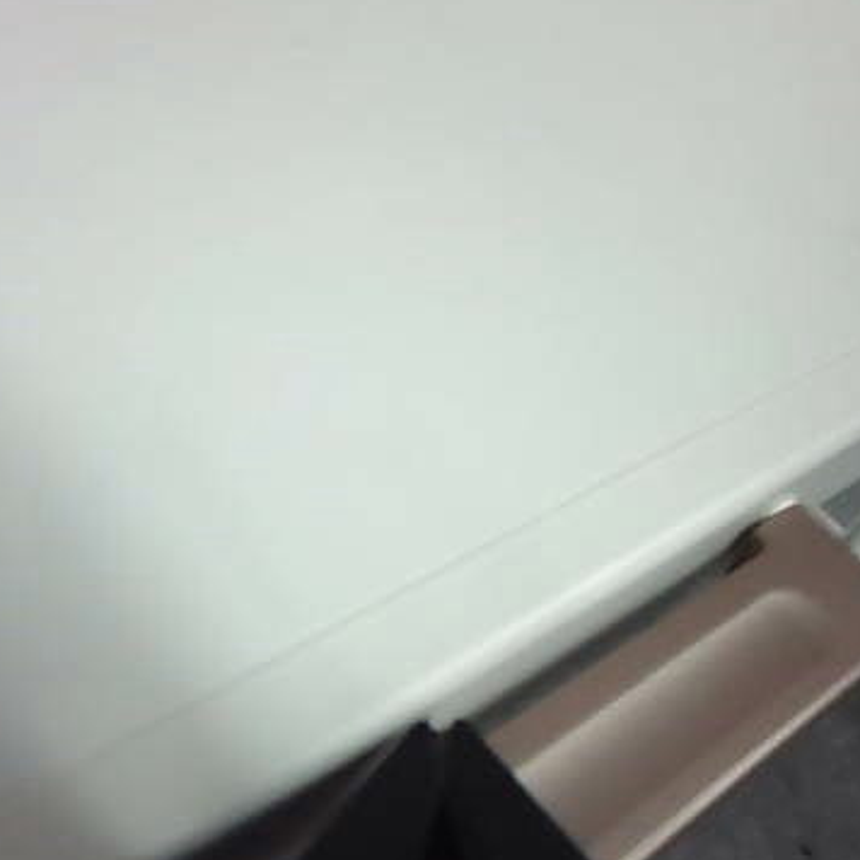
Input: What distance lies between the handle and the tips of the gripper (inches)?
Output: 1.7 inches
